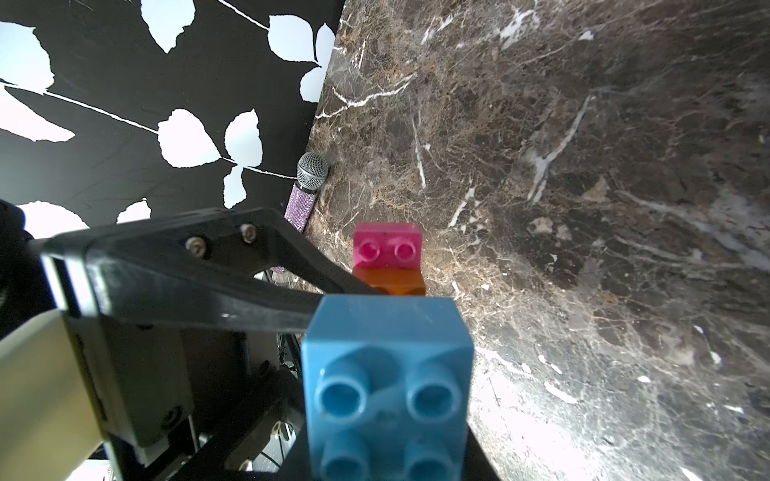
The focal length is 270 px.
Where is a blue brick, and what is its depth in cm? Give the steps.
Position in the image: (386, 348)
Edges: (304, 388), (469, 388)
Size in the image = 469 − 304 = 165 px
Actual size ≈ 3.2 cm
Distance = focal length × actual size ÷ size in the image = 270 × 3.2 ÷ 165 = 5.2 cm
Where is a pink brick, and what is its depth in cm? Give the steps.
Position in the image: (386, 244)
Edges: (353, 244), (421, 246)
Size in the image = √((421 − 353)² + (246 − 244)²) = 68 px
Actual size ≈ 3.0 cm
Distance = focal length × actual size ÷ size in the image = 270 × 3.0 ÷ 68 = 11.9 cm
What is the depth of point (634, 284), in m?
0.151
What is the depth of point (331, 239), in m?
0.427
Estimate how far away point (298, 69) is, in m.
0.544
